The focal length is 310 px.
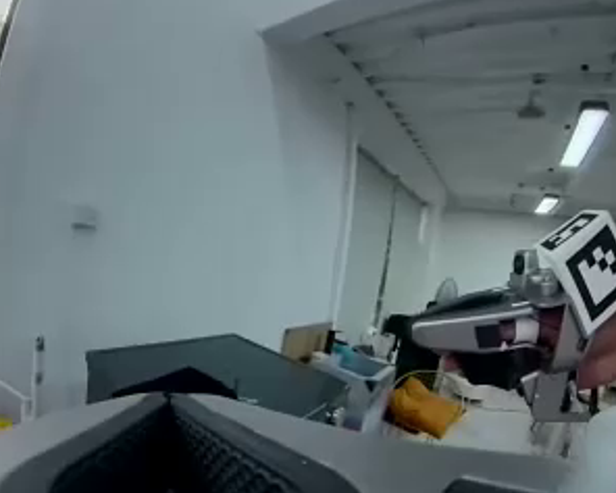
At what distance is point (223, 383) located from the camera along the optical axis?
68.9 cm

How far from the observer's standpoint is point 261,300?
5.666ft

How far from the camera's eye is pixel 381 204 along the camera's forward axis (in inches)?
149.40

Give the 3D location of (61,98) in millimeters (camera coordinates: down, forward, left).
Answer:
(-485, 715, 727)

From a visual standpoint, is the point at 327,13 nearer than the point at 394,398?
Yes

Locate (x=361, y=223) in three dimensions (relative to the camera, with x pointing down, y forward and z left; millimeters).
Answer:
(-224, 3289, -528)

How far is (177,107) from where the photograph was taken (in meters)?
1.119

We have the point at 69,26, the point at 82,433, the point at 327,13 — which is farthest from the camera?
the point at 327,13

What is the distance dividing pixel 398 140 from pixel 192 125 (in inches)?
109.01

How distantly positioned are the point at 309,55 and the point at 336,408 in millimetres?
1941

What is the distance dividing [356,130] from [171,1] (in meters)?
1.815

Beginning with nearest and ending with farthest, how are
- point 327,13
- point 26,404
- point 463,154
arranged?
point 26,404, point 327,13, point 463,154

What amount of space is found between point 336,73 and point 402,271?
10.837 feet

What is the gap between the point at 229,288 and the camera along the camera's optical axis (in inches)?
58.77

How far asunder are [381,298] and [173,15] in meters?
3.803

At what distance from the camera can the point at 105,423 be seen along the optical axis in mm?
70

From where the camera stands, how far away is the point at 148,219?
1060mm

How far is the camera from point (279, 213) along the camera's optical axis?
70.28 inches

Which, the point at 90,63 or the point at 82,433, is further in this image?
the point at 90,63

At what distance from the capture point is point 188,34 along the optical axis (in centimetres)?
112.0

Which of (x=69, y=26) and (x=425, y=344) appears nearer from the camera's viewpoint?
(x=425, y=344)

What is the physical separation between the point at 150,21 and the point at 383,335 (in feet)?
13.590

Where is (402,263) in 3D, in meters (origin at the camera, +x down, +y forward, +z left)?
(0.236, 4.814, -1.370)
